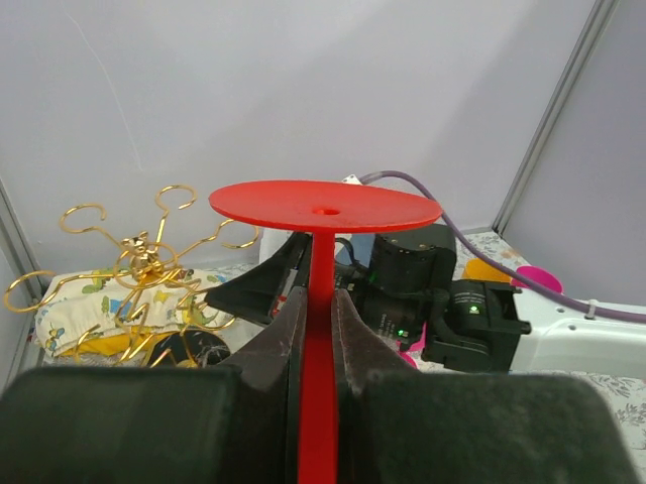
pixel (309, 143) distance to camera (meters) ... 0.806
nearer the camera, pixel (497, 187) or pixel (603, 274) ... pixel (603, 274)
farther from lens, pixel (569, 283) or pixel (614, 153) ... pixel (569, 283)
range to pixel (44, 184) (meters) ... 0.675
